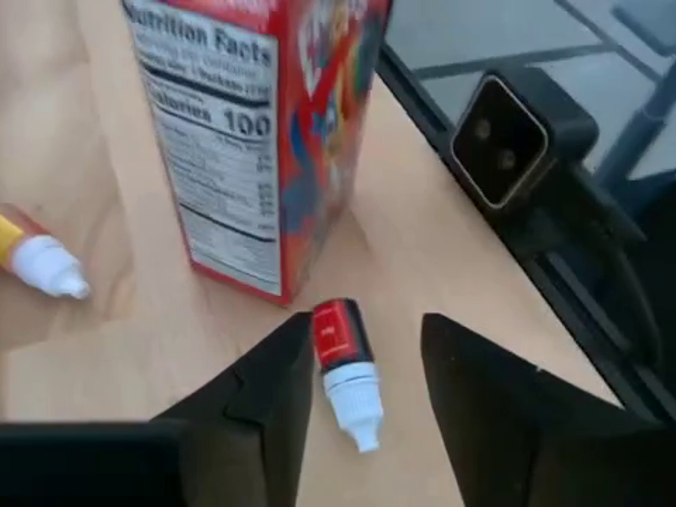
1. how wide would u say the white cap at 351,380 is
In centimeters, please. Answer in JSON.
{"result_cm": 1.5}
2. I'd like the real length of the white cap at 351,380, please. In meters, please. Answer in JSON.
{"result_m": 0.026}
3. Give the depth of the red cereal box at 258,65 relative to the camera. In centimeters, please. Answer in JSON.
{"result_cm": 8.9}
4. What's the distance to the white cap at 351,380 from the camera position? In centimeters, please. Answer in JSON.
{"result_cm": 14.3}
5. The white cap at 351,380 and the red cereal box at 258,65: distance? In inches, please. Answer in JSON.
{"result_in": 3.8}
